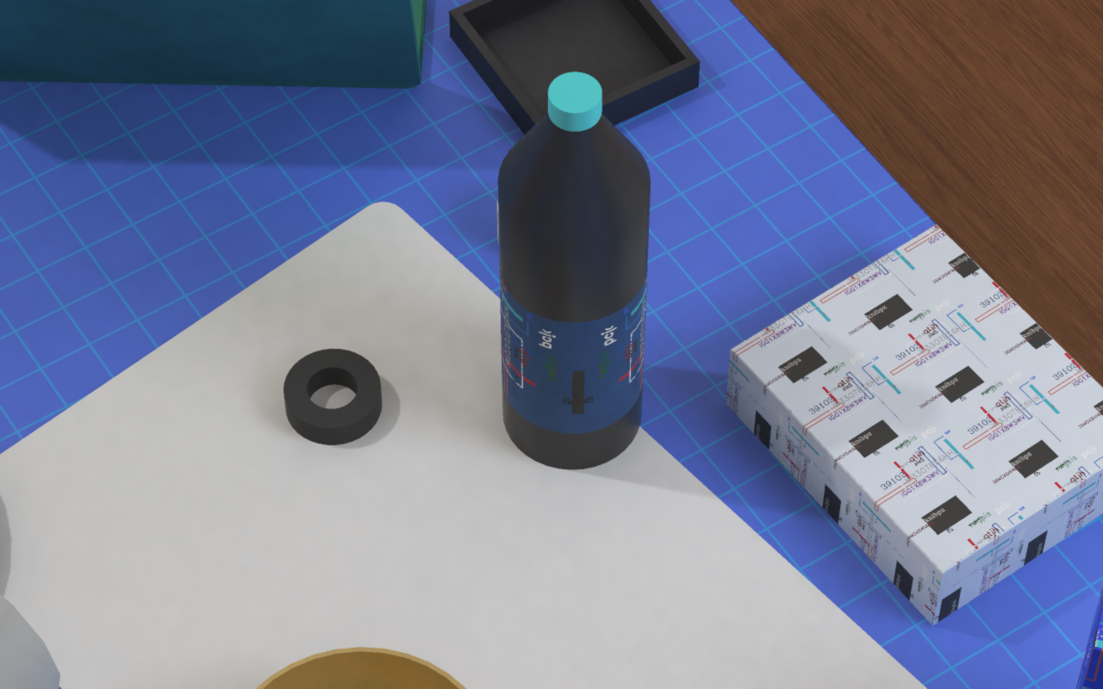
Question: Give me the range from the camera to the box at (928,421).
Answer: 1.99 m

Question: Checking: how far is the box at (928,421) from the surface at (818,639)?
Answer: 0.15 m

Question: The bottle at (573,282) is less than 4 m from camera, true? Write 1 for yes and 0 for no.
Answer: 1

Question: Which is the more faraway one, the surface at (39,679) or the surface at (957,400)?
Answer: The surface at (957,400)

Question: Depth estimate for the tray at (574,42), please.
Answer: 2.24 m

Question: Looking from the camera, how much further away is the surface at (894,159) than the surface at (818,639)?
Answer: 1.08 m

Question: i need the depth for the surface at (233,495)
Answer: 2.03 m

